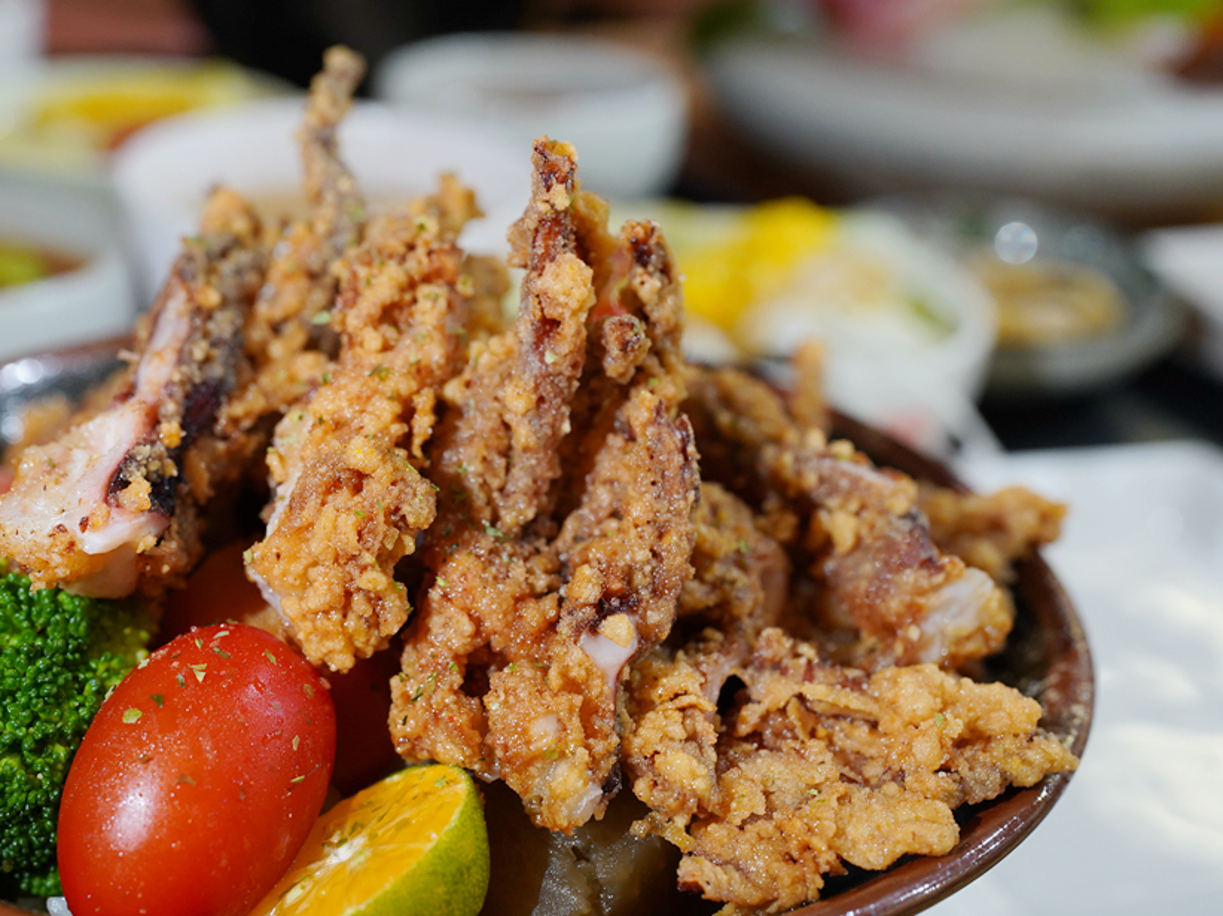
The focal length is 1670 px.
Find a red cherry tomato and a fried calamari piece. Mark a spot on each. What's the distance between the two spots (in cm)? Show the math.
Red cherry tomato: pixel (194, 784), depth ≈ 18.7 cm
Fried calamari piece: pixel (530, 568), depth ≈ 20.3 cm
Offset across the image ≈ 4.5 cm
Depth offset = 20.3 - 18.7 = 1.6 cm
Total distance = √(offset across the image² + depth offset²) = √(4.5² + 1.6²) = 4.8 cm
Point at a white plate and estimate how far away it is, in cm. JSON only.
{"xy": [21, 92], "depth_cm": 55.7}
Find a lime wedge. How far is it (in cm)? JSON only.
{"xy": [381, 876], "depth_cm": 18.3}
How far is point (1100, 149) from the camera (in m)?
0.571
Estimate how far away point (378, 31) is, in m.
0.620
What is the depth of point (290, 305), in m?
0.229
